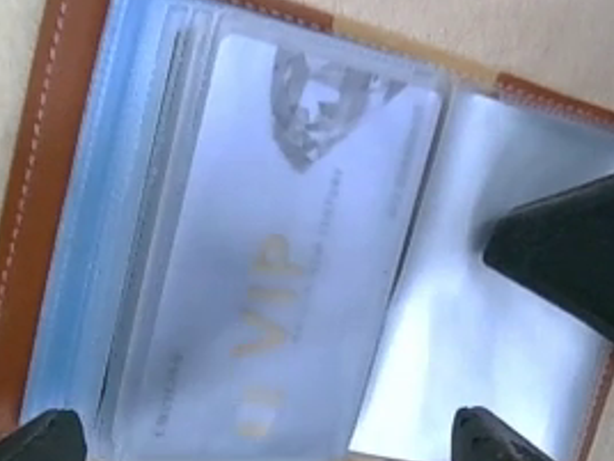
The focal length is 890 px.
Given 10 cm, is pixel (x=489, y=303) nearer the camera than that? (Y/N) N
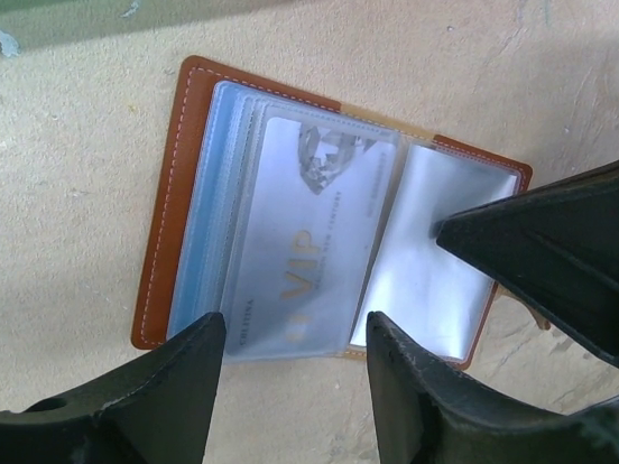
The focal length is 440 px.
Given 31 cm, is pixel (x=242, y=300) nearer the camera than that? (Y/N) Y
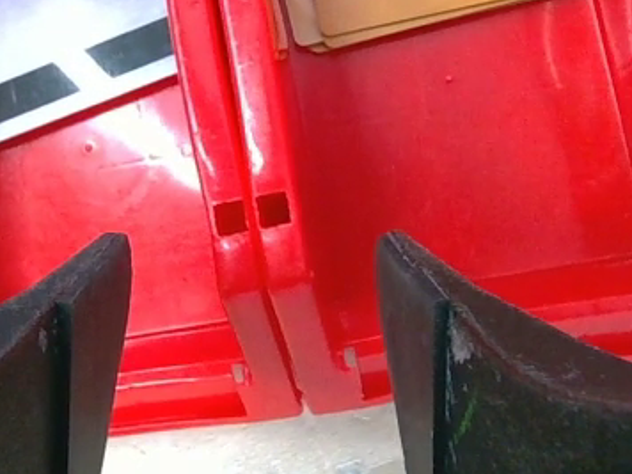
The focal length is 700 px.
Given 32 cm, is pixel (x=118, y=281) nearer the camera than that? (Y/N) Y
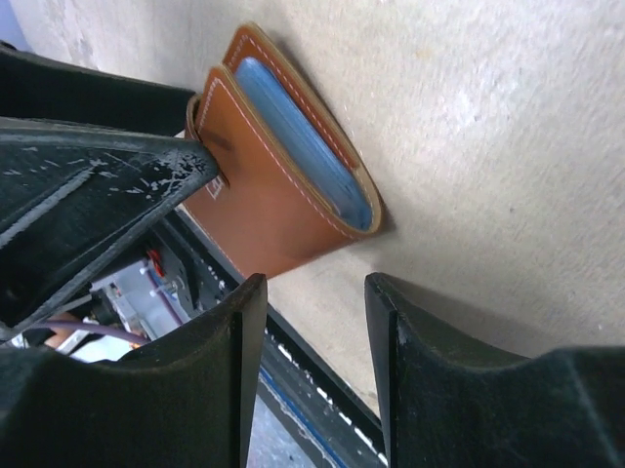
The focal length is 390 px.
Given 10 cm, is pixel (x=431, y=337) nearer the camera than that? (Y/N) Y
